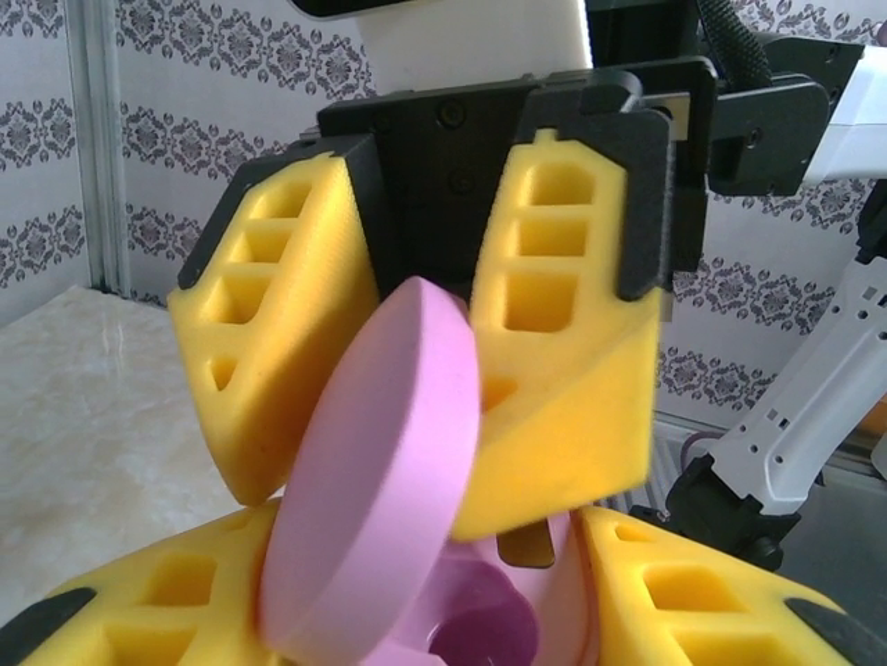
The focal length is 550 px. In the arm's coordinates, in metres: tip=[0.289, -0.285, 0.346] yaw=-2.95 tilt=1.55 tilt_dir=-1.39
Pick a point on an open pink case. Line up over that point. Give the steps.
Open pink case: pixel (487, 633)
Spot straight below the gripper: (438, 536)
Offset right in the picture ~ 0.007 m
Offset up in the picture ~ -0.017 m
Picture right, in the arm's axes = (cos(yaw), sin(yaw)) = (cos(-2.95), sin(-2.95)) = (-0.982, -0.190)
Picture up, in the arm's axes = (-sin(yaw), cos(yaw)) = (0.190, -0.982)
Move = offset right * picture right + offset up * picture up = 0.007 * (-0.982, -0.190) + (-0.017) * (0.190, -0.982) = (-0.010, 0.015) m
Goal = tip + move = (0.289, -0.285) + (-0.010, 0.015) = (0.279, -0.270) m
Length of the move = sqrt((-0.010)**2 + 0.015**2) = 0.018 m
Lined up to begin with (within 0.02 m)? 0.018 < 0.02, so yes
